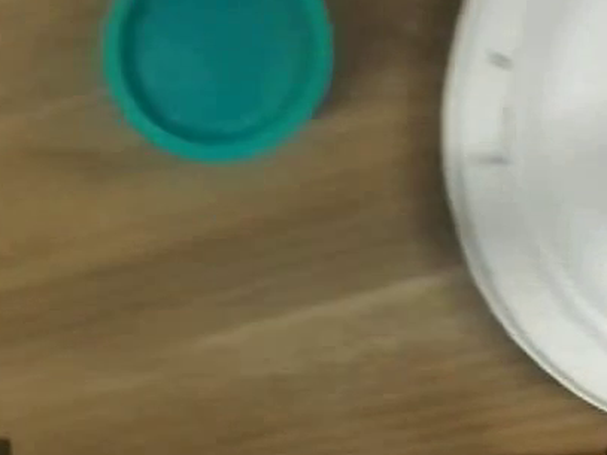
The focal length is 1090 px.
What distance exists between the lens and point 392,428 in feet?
1.186

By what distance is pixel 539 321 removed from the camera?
32.2cm

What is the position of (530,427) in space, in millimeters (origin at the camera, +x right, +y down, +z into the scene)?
(71, 64, 364)

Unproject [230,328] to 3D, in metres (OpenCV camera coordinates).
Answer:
(-0.023, 0.032, 0.342)

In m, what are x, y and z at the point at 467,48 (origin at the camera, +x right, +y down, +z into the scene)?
(0.039, -0.044, 0.288)

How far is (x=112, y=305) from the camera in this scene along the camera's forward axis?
1.101 feet

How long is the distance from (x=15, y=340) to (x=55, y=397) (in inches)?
0.97

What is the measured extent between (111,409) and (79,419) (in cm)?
1.2

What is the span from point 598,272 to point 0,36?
18.2cm

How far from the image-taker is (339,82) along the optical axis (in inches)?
12.20

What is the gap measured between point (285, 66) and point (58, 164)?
3.61 inches

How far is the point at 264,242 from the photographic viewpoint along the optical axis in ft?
1.081

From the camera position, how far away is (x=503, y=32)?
287 mm

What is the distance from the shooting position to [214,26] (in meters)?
0.249

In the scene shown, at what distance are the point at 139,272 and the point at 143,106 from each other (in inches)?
3.51

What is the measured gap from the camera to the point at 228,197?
0.323 meters

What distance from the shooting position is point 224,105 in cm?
25.7

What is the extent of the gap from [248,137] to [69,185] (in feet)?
0.268
